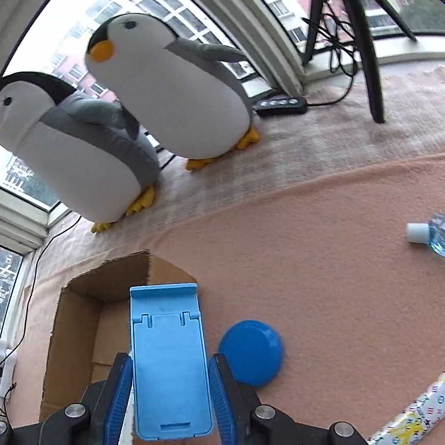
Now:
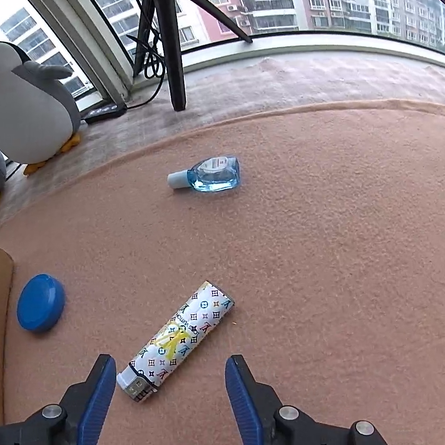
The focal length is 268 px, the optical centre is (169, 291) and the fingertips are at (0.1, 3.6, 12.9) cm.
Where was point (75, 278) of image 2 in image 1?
[297, 330]
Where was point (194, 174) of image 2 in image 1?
[435, 233]
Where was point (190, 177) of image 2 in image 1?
[431, 234]
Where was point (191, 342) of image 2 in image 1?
[422, 434]
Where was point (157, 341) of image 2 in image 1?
[394, 431]
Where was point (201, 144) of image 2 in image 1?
[424, 182]
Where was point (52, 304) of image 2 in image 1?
[273, 365]
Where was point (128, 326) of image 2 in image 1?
[363, 403]
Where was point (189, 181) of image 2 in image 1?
[429, 239]
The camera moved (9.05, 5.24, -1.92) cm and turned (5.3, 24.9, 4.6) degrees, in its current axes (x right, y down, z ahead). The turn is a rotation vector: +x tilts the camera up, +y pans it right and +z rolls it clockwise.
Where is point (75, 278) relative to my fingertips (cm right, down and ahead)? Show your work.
Match in image 1: (297, 330)
Lens distortion: too large to triangulate
Depth ≈ 21.0 cm
Right of the camera ≈ -7.7 cm
Down from the camera ≈ -1.1 cm
From the fingertips = (right, down, depth) - fingertips = (-7.7, -1.1, 21.0) - (0.1, 3.6, 12.9) = (-7.8, -4.7, 8.1) cm
Would closing now pinch that exact spot? no
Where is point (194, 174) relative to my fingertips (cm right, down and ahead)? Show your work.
Match in image 1: (435, 233)
Lens distortion: too large to triangulate
Depth ≈ 18.9 cm
Right of the camera ≈ 1.9 cm
Down from the camera ≈ -8.9 cm
From the fingertips = (right, down, depth) - fingertips = (1.9, -8.9, 18.9) - (0.1, 3.6, 12.9) = (1.8, -12.5, 6.0) cm
Would closing now pinch that exact spot? no
